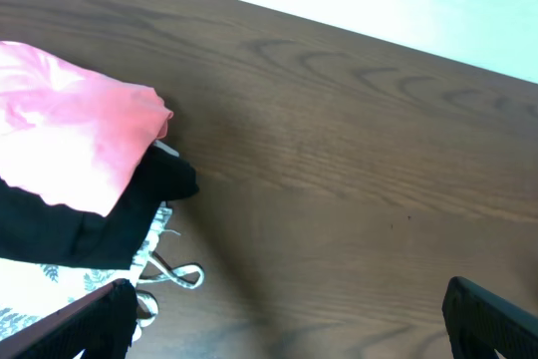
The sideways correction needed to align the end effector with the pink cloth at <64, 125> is eighteen centimetres to the left.
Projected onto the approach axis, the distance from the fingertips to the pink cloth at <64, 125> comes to nineteen centimetres.
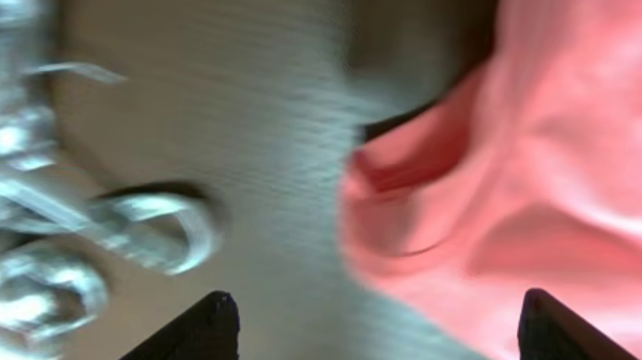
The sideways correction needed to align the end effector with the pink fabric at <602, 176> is seven centimetres to the right.
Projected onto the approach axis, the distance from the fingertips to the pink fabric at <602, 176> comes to six centimetres.
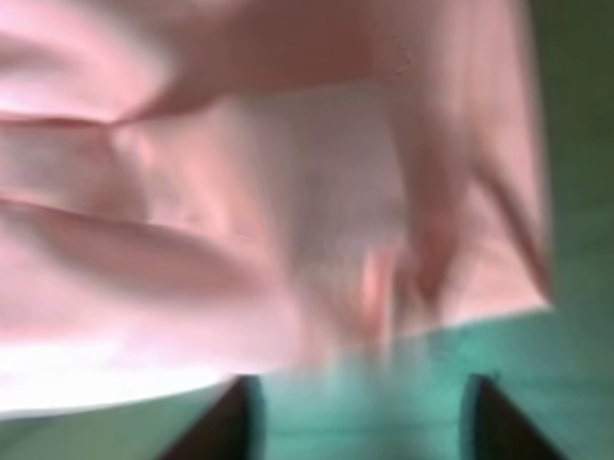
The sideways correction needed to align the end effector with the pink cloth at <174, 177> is six centimetres to the left.
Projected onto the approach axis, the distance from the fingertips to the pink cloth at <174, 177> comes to eleven centimetres.
